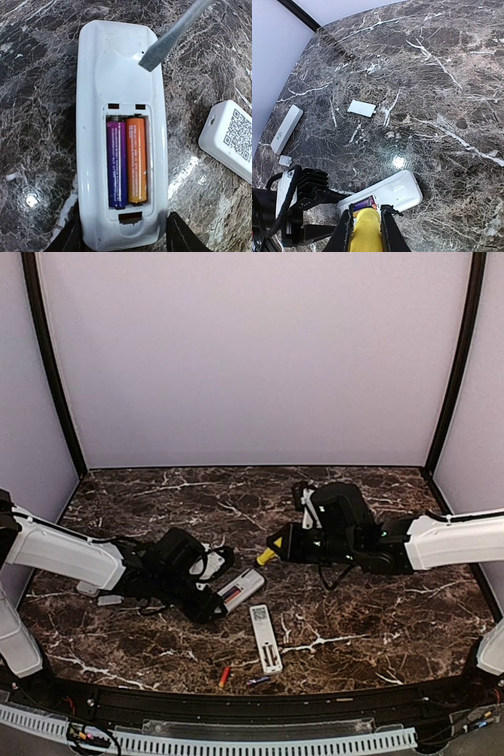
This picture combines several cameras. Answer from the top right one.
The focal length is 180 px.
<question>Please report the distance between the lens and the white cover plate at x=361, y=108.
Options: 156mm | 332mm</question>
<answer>332mm</answer>
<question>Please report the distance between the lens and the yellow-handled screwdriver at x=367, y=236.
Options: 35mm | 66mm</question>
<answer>66mm</answer>
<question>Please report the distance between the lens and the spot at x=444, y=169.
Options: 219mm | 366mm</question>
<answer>219mm</answer>
